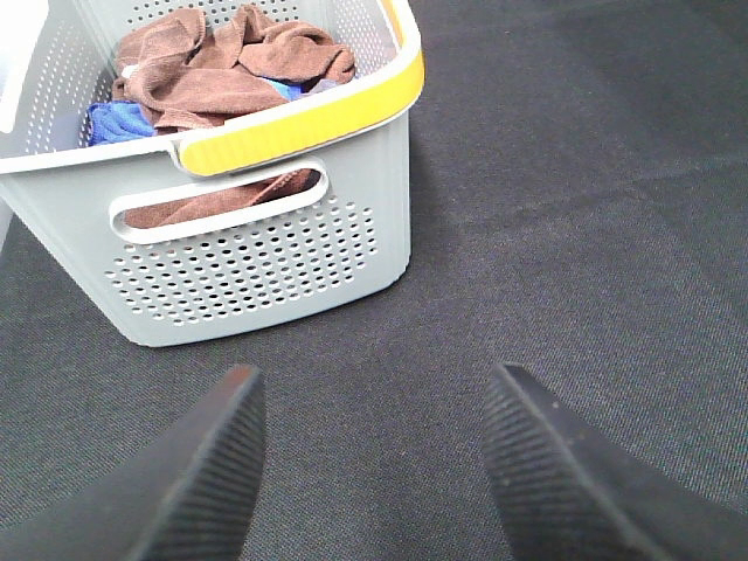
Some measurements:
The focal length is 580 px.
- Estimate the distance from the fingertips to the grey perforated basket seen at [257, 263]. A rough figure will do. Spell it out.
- Twenty-six centimetres
